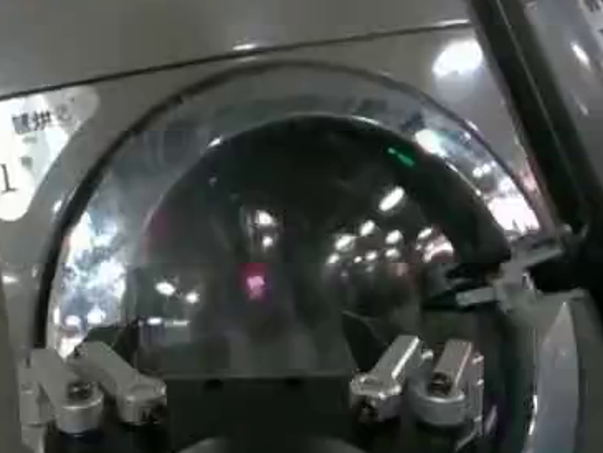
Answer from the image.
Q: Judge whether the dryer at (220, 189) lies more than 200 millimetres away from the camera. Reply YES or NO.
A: YES.
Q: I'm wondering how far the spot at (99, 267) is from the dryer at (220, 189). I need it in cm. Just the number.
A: 13.9
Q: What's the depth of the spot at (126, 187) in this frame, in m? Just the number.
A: 0.485
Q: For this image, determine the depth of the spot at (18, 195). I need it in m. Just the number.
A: 0.457
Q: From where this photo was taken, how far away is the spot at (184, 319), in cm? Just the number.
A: 50.1
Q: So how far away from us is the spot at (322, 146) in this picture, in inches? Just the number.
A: 22.2
